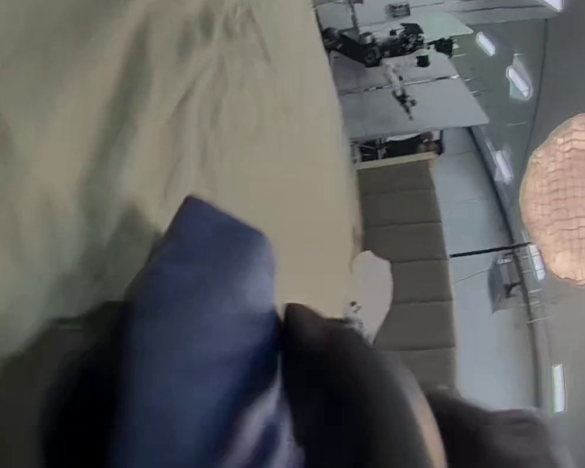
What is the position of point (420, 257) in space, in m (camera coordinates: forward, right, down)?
(1.191, 0.471, 0.100)

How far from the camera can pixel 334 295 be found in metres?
0.65

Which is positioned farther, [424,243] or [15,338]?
[424,243]

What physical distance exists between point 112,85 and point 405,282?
118.1cm

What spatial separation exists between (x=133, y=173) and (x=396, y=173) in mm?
1428

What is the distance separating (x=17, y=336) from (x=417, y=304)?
1178mm

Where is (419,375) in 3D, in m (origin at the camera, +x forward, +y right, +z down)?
(0.981, 0.416, 0.453)

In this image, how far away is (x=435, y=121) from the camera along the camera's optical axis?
2885 millimetres

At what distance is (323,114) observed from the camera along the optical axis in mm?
693

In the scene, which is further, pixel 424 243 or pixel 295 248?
pixel 424 243

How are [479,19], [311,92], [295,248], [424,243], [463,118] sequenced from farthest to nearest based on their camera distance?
1. [479,19]
2. [463,118]
3. [424,243]
4. [311,92]
5. [295,248]

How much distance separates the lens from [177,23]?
0.14m

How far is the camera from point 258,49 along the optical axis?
272 millimetres

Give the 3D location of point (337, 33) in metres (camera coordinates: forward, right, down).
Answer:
(2.529, 0.473, -1.686)

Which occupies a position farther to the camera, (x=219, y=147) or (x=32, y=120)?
(x=219, y=147)

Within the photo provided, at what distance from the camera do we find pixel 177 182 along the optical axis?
0.14 metres

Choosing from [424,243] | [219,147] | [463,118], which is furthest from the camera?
[463,118]

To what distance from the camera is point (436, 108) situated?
118.61 inches

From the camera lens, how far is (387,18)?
4934 mm

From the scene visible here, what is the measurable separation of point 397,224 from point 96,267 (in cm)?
128.3

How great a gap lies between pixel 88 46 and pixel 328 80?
3.081 feet

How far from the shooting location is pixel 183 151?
148 mm

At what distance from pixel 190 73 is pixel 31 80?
0.10 m
